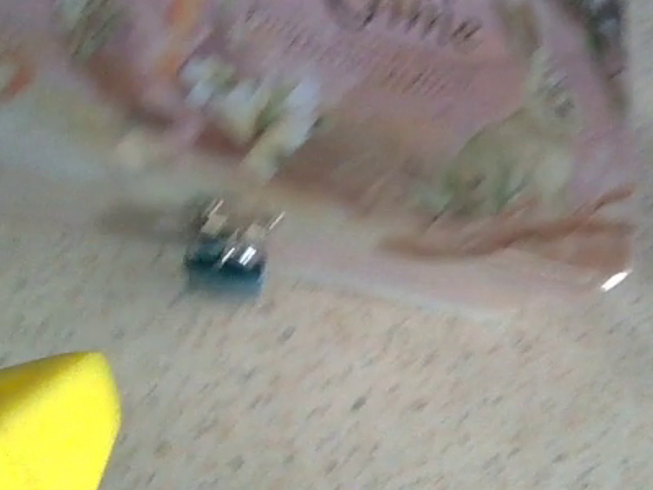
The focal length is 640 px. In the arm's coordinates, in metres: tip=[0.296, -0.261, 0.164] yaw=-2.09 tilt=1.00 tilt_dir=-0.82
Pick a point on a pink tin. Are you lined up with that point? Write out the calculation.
Pink tin: at (379, 26)
Going straight down, the gripper lands at: (240, 431)
Gap right in the picture ≈ 0.014 m
Gap up in the picture ≈ 0.111 m
Picture right, in the arm's axes = (cos(yaw), sin(yaw)) = (cos(-2.09), sin(-2.09)) = (-0.496, -0.868)
Picture up, in the arm's axes = (-sin(yaw), cos(yaw)) = (0.868, -0.496)
Move = gap right × picture right + gap up × picture up = 0.014 × (-0.496, -0.868) + 0.111 × (0.868, -0.496) = (0.089, -0.067) m
Goal = tip + move = (0.296, -0.261) + (0.089, -0.067) = (0.385, -0.328) m
Distance to move = √(0.089² + (-0.067)²) = 0.111 m
Lined up (within 0.02 m)? 0.111 ≥ 0.02, so no
